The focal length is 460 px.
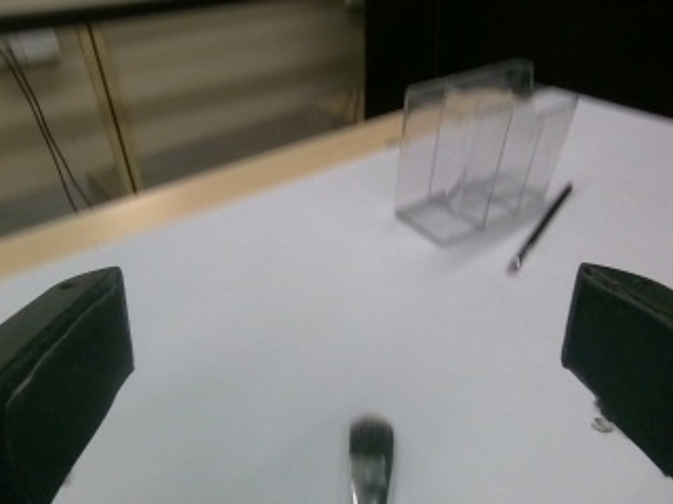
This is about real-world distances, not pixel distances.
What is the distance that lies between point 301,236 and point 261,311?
86mm

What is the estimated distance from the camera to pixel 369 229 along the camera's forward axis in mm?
363

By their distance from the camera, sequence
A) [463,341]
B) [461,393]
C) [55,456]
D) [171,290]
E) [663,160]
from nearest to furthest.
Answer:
[55,456]
[461,393]
[463,341]
[171,290]
[663,160]

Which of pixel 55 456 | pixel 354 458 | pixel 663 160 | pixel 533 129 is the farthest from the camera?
pixel 663 160

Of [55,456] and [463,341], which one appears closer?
[55,456]

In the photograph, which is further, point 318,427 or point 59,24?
point 59,24

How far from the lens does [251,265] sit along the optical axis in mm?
323

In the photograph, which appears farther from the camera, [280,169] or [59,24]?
[59,24]

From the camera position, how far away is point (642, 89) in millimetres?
932

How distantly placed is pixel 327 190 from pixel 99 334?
344 millimetres

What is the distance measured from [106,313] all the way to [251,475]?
15.5 cm

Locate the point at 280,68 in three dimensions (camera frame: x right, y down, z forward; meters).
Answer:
(-0.202, -0.658, 1.621)

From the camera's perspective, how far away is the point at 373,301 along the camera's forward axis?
0.298 m

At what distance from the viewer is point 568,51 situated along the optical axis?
1.041 m

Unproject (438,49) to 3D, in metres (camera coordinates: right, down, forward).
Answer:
(0.302, -0.607, 1.390)

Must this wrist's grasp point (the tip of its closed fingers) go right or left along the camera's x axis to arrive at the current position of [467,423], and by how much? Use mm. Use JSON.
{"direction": "right", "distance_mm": 64}

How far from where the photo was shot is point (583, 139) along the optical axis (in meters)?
0.505

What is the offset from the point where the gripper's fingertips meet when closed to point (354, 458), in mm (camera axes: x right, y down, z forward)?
(7, 86, 93)

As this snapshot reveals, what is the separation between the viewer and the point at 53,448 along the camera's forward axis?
0.063 metres

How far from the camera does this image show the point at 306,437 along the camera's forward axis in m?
0.220

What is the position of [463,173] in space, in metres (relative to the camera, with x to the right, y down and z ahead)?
(0.085, -0.053, 0.316)

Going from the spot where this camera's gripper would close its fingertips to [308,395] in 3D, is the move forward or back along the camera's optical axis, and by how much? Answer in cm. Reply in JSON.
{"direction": "forward", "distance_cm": 12.6}

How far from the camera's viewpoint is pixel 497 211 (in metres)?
0.364

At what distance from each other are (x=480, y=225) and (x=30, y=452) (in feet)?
1.129

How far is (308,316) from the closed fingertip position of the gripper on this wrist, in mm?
176

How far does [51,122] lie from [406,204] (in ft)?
4.081

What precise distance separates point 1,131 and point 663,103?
1.520 m
